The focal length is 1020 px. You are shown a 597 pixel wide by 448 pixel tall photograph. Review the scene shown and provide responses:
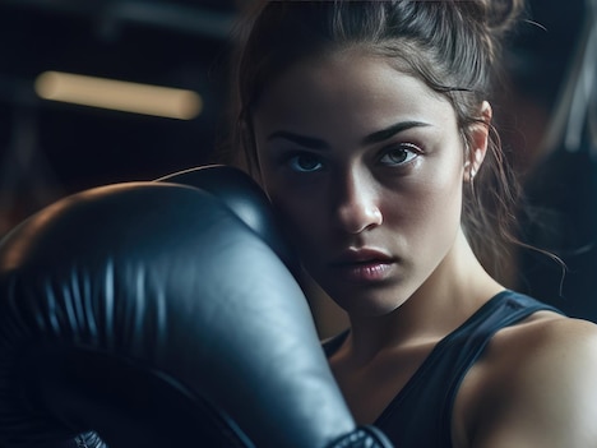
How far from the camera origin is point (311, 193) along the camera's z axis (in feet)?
3.43

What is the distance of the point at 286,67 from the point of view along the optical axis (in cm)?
107

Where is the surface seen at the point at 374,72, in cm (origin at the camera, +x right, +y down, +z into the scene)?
(8, -15, 102)

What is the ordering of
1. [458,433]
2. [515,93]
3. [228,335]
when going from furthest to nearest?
[515,93] → [458,433] → [228,335]

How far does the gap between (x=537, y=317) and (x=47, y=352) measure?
0.51 metres

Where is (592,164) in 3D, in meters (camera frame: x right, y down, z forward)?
(0.52, -0.11, 1.81)

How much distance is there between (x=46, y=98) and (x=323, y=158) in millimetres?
5811

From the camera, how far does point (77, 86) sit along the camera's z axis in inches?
243

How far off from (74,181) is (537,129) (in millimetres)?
4124

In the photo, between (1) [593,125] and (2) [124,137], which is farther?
(2) [124,137]

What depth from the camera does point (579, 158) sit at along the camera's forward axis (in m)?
1.83

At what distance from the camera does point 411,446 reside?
102 cm

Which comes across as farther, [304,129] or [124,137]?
[124,137]

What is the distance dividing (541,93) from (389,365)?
4.65m

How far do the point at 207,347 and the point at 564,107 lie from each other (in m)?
1.50

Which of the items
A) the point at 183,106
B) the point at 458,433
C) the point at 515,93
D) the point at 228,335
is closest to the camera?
the point at 228,335

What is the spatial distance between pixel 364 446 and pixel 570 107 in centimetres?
148

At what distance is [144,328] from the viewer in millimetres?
790

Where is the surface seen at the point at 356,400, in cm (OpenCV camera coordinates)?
(7, 20, 119)

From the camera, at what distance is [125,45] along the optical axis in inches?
233

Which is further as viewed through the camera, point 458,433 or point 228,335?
point 458,433

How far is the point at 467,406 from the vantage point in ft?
3.22

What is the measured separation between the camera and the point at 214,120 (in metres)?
6.30
